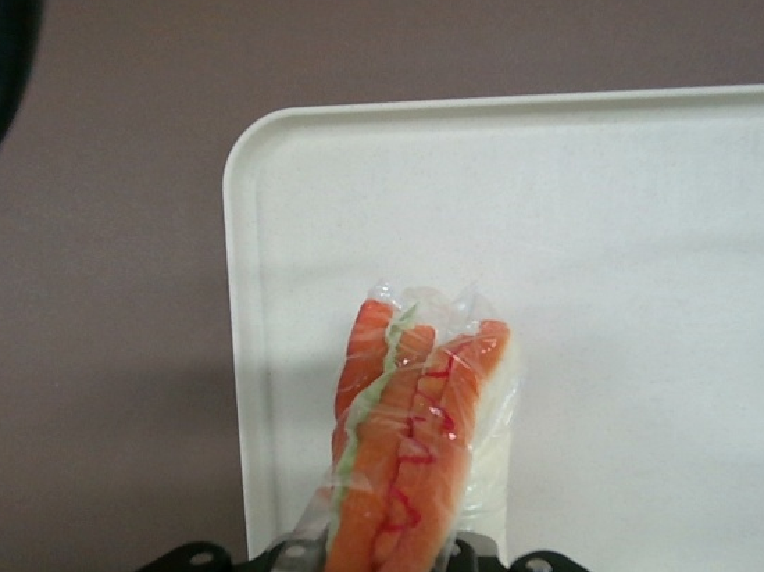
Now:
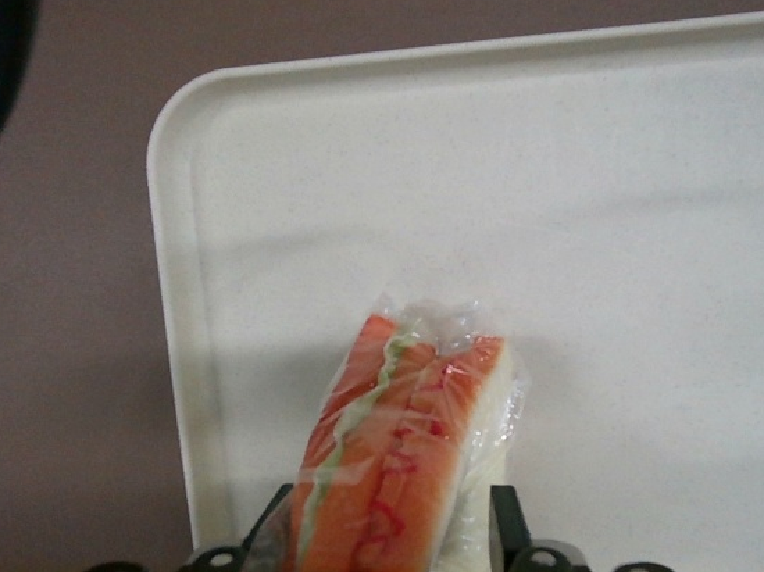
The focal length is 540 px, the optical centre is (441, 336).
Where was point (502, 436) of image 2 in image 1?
[506, 422]
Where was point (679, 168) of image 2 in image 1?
[659, 205]
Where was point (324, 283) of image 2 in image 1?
[364, 287]
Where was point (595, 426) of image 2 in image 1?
[585, 414]
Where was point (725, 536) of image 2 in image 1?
[690, 509]
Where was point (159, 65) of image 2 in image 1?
[233, 101]
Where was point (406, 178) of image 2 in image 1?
[436, 203]
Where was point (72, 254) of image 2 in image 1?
[149, 254]
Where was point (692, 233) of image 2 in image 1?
[668, 258]
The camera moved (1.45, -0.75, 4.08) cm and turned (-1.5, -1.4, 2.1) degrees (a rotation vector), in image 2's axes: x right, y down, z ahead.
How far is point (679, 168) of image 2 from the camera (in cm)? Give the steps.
Same point in image 1: (659, 205)
Lens distortion: small
Corrected for the turn = (659, 205) rotated by (1.5, 1.4, -2.1) degrees = (671, 180)
Disparity in y = 180 − 168 = 12 px
Pixels from centre = 180 − 336 = -156 px
Depth = (focal length × move down − pixels from centre × move ahead) ÷ disparity = (540 × (-0.75) − (-156) × 4.08) ÷ 12 = (-405 − (-636.48)) ÷ 12 = 231.48 ÷ 12 = 19.3 cm
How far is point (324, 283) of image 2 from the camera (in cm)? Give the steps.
Same point in image 1: (364, 287)
Lens distortion: small
Corrected for the turn = (364, 287) rotated by (1.5, 1.4, -2.1) degrees = (375, 276)
Disparity in x = 375 − 324 = 51 px
Pixels from centre = 375 − 441 = -66 px
Depth = (focal length × move right − pixels from centre × move ahead) ÷ disparity = (540 × 1.45 − (-66) × 4.08) ÷ 51 = (783 − (-269.28)) ÷ 51 = 1052.28 ÷ 51 = 20.6 cm
